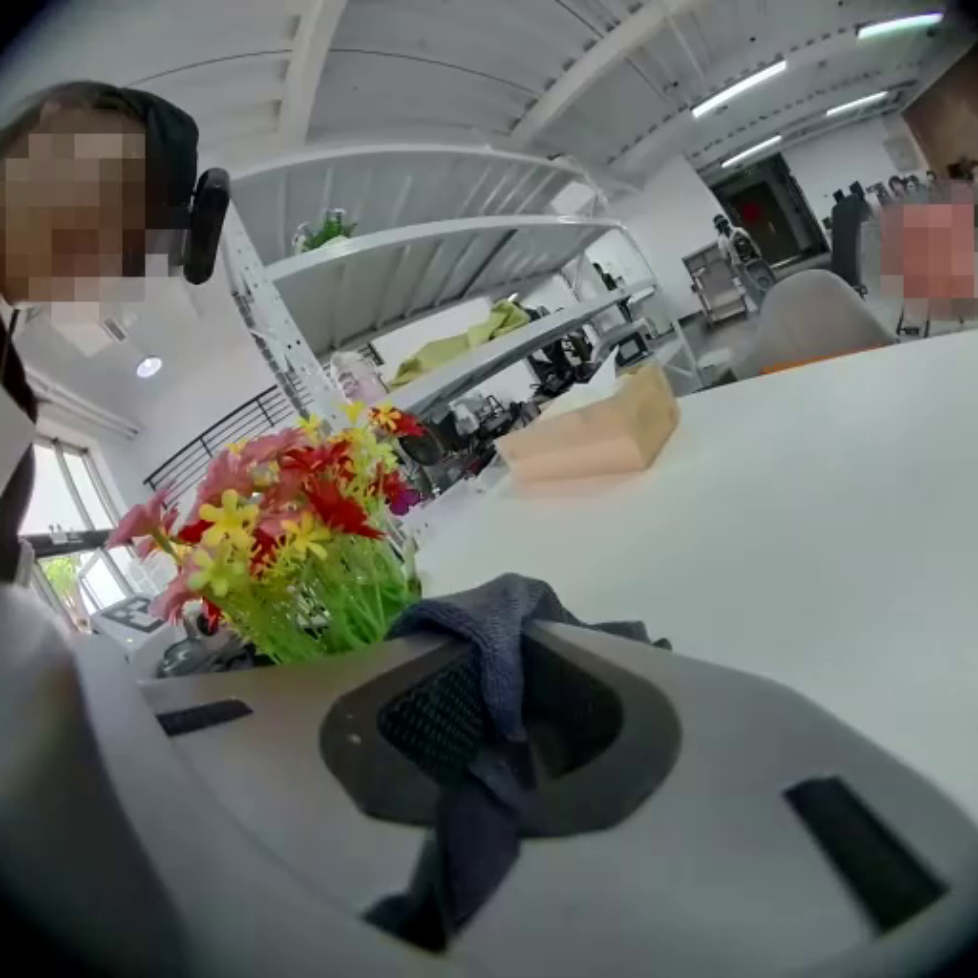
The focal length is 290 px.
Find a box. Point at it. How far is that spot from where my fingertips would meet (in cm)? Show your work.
Where the fingertips would meet: pixel (489, 615), depth ≈ 10.7 cm
Box: pixel (610, 436), depth ≈ 27.8 cm
Ahead = object depth − fingertip depth = 27.8 − 10.7 = 17.1 cm
Right of the fingertips ≈ 11.0 cm
Down from the fingertips ≈ -9.6 cm
Straight-line distance = √(ahead² + right² + down²) = √(17.1² + 11.0² + (-9.6)²) = 22.5 cm
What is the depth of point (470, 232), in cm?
77.3
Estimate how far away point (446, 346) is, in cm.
89.2
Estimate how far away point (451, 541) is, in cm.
42.0
